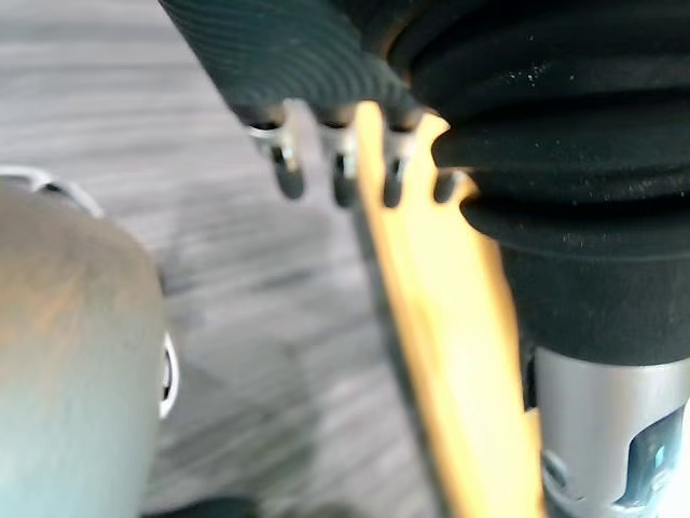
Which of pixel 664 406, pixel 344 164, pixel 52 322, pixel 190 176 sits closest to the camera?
pixel 664 406

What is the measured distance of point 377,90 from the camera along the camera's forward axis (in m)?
0.098

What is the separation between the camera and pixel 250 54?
0.275 ft

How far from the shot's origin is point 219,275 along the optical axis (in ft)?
1.771

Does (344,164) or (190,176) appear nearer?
(344,164)

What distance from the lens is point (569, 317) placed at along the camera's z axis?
0.063 metres

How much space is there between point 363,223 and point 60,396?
0.590 meters

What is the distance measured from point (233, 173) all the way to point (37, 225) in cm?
48.7

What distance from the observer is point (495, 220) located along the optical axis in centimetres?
6.5

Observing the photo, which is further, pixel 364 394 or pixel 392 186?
pixel 364 394

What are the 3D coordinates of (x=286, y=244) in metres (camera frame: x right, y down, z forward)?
(-0.123, -0.044, 0.591)

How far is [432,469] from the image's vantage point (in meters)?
0.699

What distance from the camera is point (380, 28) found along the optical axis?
2.50 inches

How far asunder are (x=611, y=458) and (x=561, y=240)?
0.157ft

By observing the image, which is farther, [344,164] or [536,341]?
[344,164]

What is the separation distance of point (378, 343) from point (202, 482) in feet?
1.213

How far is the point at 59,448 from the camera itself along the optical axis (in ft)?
0.308

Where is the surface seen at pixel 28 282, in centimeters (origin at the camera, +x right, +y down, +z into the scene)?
(-9.5, 0.4, 9.5)

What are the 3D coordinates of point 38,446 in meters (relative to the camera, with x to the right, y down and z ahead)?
(-0.087, 0.049, 0.089)

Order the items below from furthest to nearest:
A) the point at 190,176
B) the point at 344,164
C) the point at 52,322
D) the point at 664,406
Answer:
the point at 190,176 > the point at 344,164 > the point at 52,322 > the point at 664,406

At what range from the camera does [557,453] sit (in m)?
0.076

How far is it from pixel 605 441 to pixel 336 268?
1.880 feet

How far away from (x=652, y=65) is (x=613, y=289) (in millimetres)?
33
